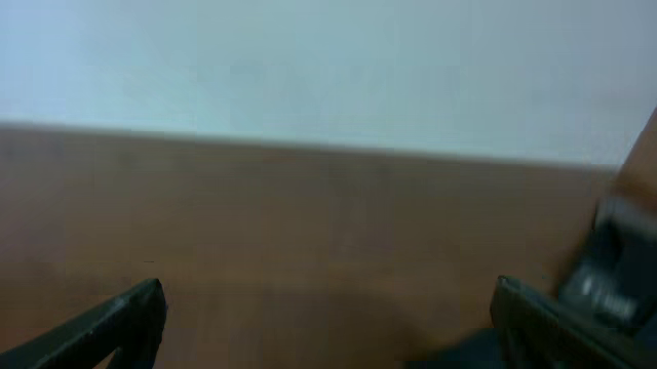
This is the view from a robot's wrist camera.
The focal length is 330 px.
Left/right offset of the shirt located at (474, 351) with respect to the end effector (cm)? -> Right 12.1 centimetres.
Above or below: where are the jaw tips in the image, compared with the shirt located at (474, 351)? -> Above.
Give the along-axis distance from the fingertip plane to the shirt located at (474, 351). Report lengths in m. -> Roughly 0.117 metres.
